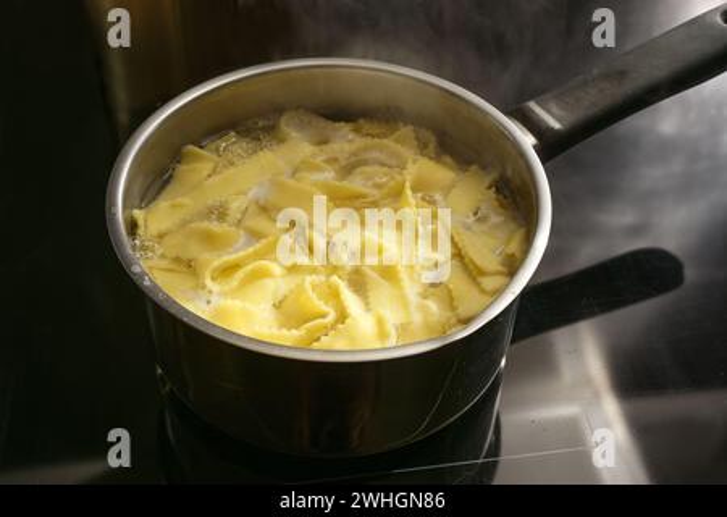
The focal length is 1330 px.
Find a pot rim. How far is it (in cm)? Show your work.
Position in the image: (320, 353)
Edges: (107, 210), (550, 220)
Span in the image = √((550 − 107)² + (220 − 210)²) = 443 px
Actual span ≈ 18.0 cm
Depth = focal length × actual span / span in the image = 1330 × 18.0 / 443 = 54.0 cm
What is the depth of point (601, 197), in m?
0.687
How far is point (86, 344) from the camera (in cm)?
60.3
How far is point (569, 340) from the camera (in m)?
0.615
